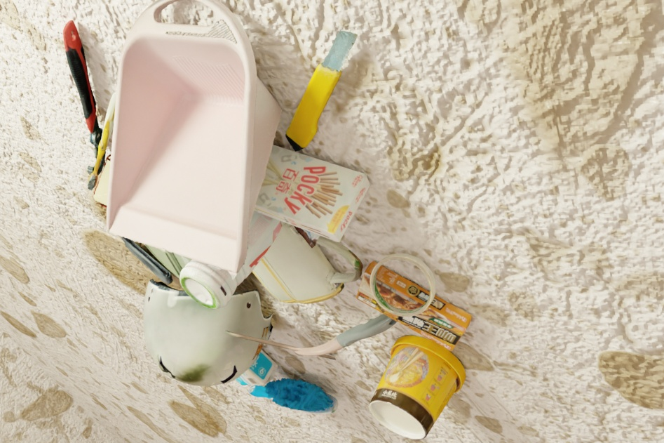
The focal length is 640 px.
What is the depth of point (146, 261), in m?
1.234
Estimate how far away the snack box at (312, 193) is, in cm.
77.8
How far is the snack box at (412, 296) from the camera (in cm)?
88.3
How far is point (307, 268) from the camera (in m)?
0.892
